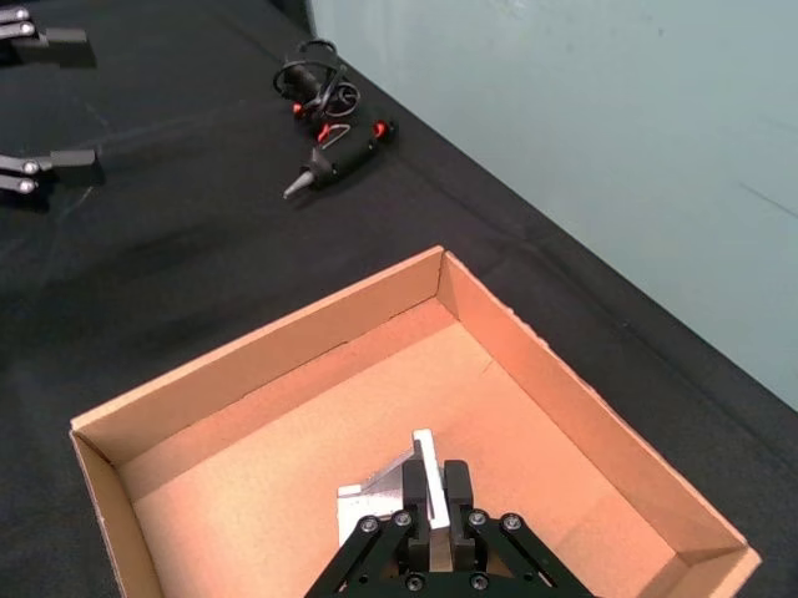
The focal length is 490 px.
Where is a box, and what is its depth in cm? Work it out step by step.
Location: (215, 466)
Opposite edges: (72, 422), (624, 422)
Span in the image = 624 - 72 = 552 px
Physical span ~ 24.1 cm
Distance from the camera = focal length * physical span / span in the image = 490 * 24.1 / 552 = 21.4 cm
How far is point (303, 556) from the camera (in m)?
0.214
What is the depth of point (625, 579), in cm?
21.8
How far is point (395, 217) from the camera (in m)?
0.361
